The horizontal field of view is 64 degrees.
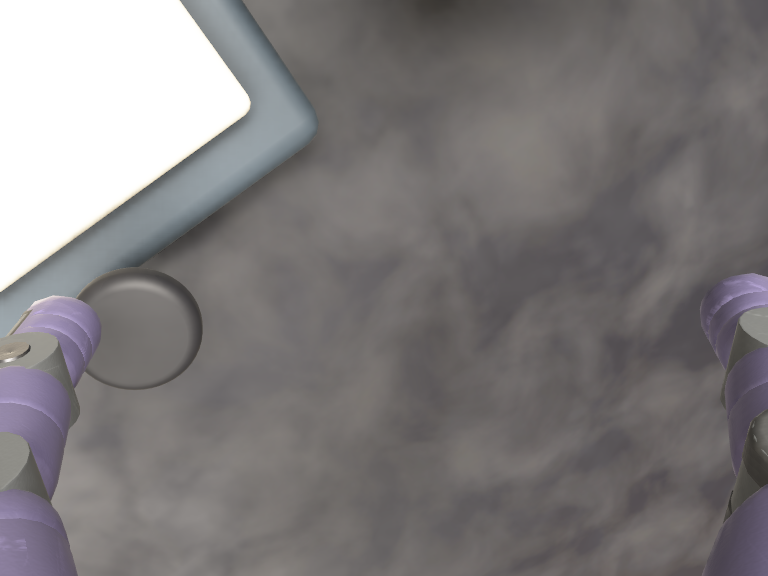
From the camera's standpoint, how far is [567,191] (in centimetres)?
24.6

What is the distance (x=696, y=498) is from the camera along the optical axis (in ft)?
1.09

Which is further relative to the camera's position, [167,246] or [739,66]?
[739,66]

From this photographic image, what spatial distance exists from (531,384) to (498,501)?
0.06m

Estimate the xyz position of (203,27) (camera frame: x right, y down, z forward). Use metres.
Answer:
(-0.051, -0.073, 0.172)

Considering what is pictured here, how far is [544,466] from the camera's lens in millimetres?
295

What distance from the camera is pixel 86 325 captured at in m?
0.13

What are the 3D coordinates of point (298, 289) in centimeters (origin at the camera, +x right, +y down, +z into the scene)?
(-3.2, 0.1, 23.1)

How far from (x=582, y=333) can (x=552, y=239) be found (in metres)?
0.05

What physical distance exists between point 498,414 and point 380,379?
6.1 centimetres

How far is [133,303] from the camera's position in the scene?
166 millimetres

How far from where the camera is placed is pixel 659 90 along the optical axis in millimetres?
241

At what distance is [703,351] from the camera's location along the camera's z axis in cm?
29.6

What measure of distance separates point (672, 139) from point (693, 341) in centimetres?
10.0

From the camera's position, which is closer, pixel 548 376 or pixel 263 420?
pixel 263 420

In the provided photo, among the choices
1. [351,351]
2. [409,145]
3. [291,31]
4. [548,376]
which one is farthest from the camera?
[548,376]

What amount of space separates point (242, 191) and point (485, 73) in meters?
0.10

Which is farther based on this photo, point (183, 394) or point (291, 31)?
point (183, 394)

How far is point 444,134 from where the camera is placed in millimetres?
224

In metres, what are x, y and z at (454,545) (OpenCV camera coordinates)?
(0.034, 0.125, 0.298)

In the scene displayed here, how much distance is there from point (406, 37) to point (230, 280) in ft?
0.34

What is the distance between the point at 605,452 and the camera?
303 mm

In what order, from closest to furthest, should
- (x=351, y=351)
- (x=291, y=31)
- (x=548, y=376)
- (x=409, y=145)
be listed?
(x=291, y=31), (x=409, y=145), (x=351, y=351), (x=548, y=376)
